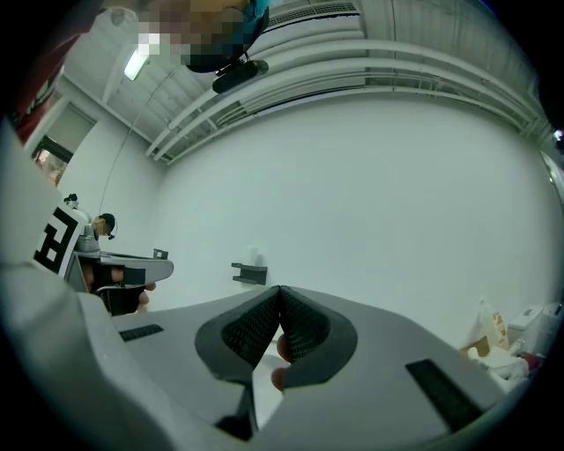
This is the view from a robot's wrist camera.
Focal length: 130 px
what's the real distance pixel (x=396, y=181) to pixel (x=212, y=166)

~59.9 inches

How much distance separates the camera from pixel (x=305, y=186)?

~29.6 inches

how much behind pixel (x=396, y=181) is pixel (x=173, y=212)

~27.3 inches

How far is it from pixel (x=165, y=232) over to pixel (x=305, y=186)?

~60.3 inches

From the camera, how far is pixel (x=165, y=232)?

~47.2 inches

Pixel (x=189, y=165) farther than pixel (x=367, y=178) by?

~35.2 inches

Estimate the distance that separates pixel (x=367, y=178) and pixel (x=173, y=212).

~71.1 inches

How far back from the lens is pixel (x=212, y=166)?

~48.4 inches

